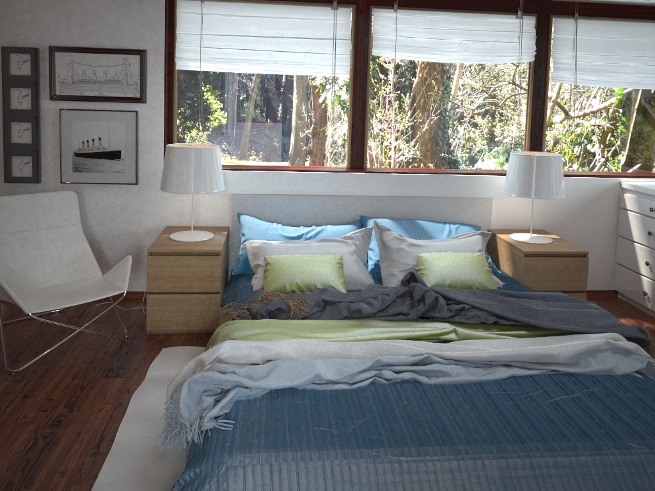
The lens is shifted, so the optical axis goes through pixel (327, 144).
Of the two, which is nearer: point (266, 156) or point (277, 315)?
point (277, 315)

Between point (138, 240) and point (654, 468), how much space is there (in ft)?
10.4

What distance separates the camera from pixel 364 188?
3.99 meters

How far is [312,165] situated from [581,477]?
8.71 ft

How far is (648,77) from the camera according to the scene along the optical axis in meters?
4.24

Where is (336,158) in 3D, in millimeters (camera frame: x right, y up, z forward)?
(68, -102, 4096)

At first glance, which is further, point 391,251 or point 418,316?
point 391,251

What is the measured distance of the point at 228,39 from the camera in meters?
3.93

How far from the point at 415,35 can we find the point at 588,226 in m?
1.93

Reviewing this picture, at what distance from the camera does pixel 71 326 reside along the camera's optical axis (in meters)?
2.90

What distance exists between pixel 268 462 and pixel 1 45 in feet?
10.5

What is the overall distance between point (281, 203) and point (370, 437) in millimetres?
2177

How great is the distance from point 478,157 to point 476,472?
2719 millimetres

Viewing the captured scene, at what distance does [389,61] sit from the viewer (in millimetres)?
4078

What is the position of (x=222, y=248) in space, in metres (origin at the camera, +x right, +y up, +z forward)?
(-0.63, -0.63, 3.39)

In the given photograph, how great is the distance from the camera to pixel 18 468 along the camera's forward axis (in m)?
2.09

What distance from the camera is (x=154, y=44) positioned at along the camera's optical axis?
148 inches

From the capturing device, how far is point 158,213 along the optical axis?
12.7 feet

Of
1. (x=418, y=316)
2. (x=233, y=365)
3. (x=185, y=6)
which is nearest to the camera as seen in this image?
(x=233, y=365)

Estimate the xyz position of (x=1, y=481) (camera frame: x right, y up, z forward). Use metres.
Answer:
(-1.18, -1.22, 2.02)

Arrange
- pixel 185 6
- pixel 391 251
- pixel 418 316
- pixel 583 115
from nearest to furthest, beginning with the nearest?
1. pixel 418 316
2. pixel 391 251
3. pixel 185 6
4. pixel 583 115

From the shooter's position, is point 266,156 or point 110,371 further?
point 266,156

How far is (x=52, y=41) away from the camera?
3702 millimetres
